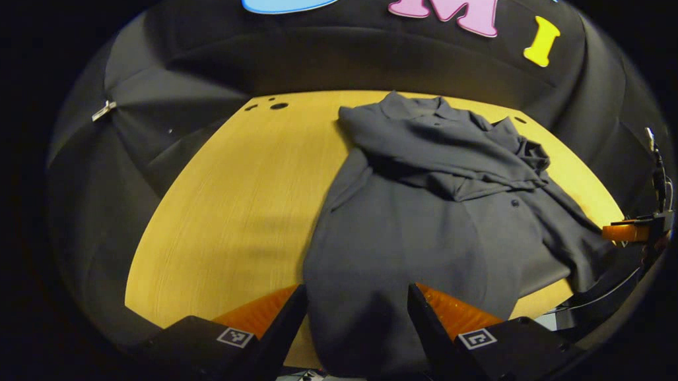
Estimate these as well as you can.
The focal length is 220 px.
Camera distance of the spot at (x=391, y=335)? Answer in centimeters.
About 14.0 cm
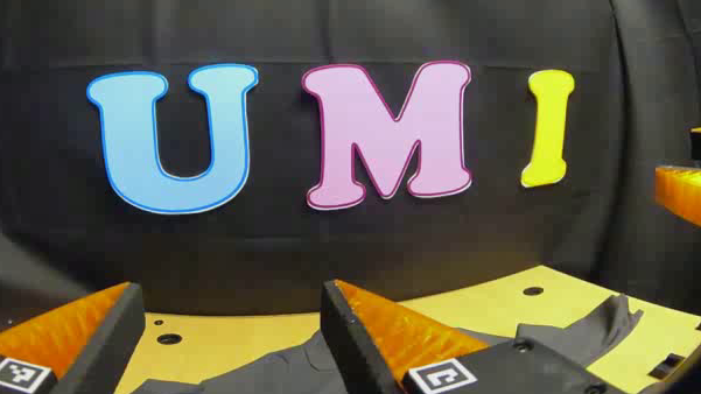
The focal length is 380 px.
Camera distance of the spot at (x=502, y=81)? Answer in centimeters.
About 77.9 cm
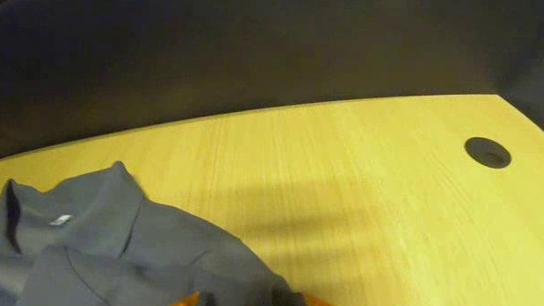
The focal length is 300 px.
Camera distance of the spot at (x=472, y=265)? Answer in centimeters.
About 15.8 cm
